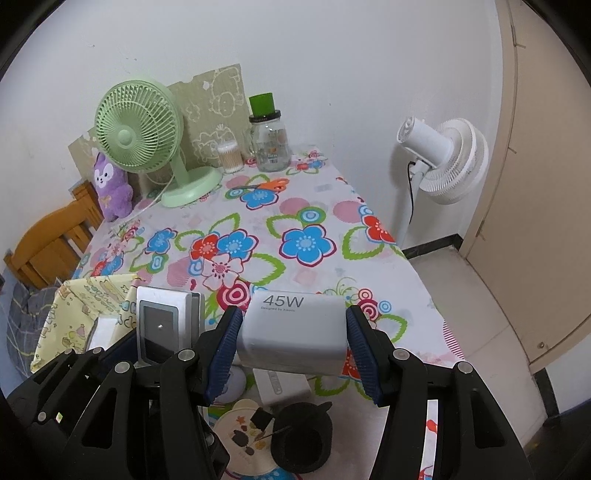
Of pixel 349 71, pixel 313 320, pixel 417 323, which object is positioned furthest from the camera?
pixel 349 71

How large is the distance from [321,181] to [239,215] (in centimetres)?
18.1

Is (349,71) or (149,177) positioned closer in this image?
(349,71)

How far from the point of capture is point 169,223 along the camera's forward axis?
1.424 feet

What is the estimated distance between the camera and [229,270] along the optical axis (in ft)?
1.030

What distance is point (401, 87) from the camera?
0.513 metres

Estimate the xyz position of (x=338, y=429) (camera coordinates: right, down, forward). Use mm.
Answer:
(42, 162, 159)

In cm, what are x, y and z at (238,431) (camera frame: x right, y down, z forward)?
(-5.1, 16.8, 16.1)

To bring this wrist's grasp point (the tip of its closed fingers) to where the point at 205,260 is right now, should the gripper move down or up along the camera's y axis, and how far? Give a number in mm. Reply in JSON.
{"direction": "up", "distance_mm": 24}

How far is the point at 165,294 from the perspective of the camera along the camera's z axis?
0.113 meters

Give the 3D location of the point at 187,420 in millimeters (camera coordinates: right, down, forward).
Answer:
(-30, 47, 46)

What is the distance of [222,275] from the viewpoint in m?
0.310

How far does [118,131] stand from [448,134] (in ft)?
2.710

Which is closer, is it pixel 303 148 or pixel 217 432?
pixel 217 432

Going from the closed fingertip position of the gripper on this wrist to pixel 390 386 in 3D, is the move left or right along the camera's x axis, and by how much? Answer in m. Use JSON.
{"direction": "right", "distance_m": 0.033}

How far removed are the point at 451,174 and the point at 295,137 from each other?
0.455 metres

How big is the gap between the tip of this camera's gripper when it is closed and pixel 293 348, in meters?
0.028

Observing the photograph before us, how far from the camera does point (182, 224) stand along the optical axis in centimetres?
42.3

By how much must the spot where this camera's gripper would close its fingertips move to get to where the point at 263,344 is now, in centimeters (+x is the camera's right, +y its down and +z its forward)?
(-1.6, 0.8, -2.4)

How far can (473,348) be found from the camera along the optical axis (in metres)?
0.753

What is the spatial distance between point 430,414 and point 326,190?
39.8cm

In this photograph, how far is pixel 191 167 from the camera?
0.589 metres

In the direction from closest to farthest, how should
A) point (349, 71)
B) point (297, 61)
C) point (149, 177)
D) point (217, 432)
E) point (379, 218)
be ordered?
point (217, 432) < point (297, 61) < point (349, 71) < point (149, 177) < point (379, 218)

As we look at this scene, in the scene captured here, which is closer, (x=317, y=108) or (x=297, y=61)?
(x=297, y=61)

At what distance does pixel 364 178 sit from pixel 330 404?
73.1 centimetres

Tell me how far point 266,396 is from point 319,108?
26.13 inches

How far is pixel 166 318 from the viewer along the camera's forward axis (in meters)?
0.110
